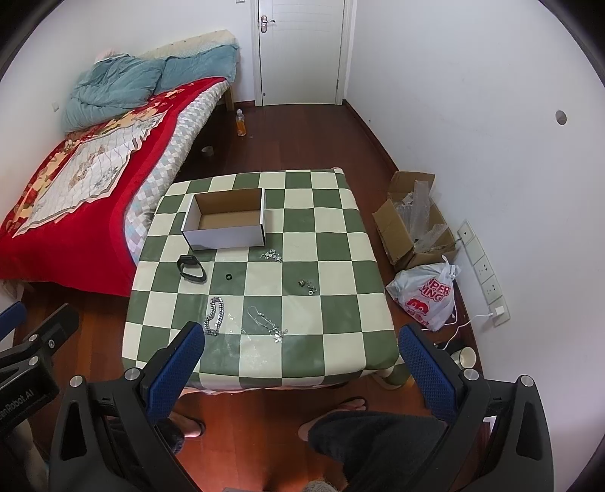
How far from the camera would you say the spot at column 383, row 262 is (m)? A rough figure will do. 1.05m
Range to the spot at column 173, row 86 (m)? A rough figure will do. 1.37m
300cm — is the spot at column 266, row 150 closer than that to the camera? Yep
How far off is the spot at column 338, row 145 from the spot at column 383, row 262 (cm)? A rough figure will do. 104cm
